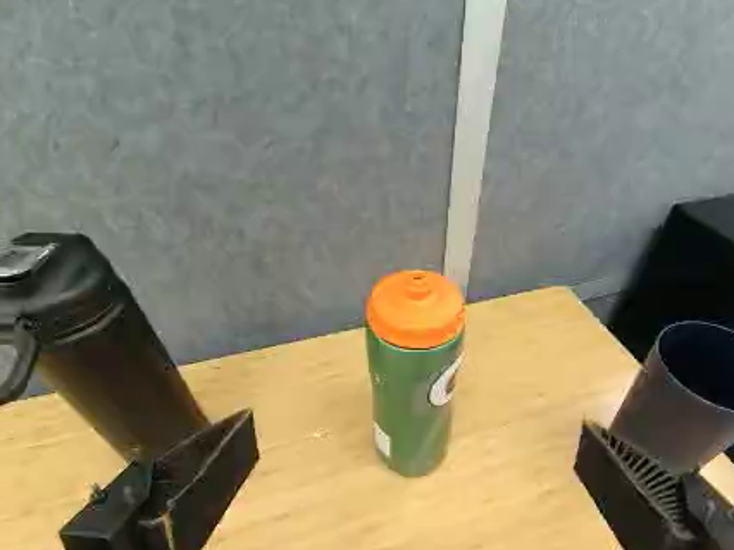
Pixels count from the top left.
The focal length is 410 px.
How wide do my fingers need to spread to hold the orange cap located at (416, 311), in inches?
2.7 inches.

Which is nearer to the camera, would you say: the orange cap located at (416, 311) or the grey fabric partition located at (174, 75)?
The orange cap.

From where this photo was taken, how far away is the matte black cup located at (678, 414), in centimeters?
29.9 centimeters.

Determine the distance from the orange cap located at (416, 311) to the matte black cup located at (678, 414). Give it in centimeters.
20.8 centimeters.

